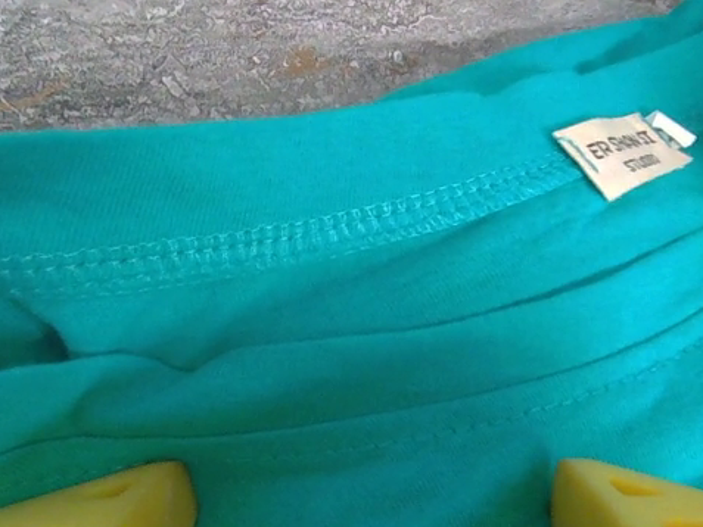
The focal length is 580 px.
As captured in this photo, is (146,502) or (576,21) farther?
(576,21)

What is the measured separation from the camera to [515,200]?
0.310ft

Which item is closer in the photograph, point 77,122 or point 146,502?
point 146,502

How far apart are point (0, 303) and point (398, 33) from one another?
0.354ft

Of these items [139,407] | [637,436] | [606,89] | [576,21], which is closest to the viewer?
[139,407]

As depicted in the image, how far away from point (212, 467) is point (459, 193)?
0.179 feet

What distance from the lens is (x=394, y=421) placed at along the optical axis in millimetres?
85

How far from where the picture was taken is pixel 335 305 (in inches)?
3.37

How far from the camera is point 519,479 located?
88 millimetres

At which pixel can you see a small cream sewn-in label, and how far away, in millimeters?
(619, 153), 110 millimeters

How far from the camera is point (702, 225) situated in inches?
4.61

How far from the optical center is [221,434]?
3.10 inches

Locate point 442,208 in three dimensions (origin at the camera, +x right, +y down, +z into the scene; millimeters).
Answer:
(14, -9, 90)

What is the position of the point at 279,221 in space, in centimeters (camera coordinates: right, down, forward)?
(-1.0, -0.6, 8.1)

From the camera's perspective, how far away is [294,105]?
0.128 meters

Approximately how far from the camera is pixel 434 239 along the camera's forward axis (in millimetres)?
90

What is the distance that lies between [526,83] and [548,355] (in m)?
0.051

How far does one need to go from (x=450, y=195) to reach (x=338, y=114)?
0.070 ft
